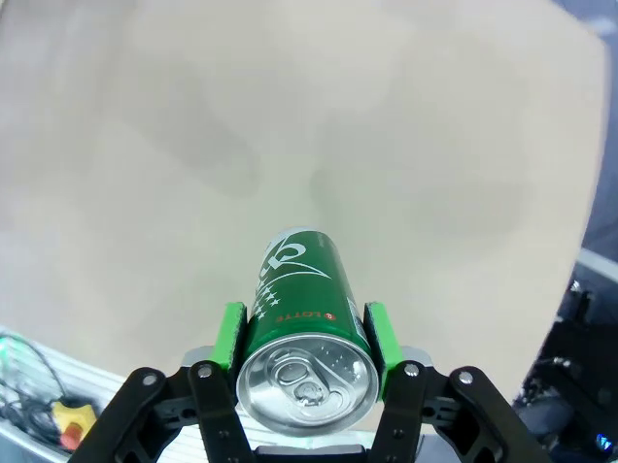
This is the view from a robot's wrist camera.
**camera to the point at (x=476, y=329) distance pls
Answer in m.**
0.386 meters, roughly.

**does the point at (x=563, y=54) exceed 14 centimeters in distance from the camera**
Yes.

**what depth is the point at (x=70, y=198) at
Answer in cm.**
Estimated at 32.9 centimeters.

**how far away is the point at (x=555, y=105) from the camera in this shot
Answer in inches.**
The depth is 13.0 inches.

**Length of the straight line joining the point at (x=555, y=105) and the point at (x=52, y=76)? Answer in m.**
They're about 0.583 meters apart.

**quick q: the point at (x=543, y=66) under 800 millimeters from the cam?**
Yes.

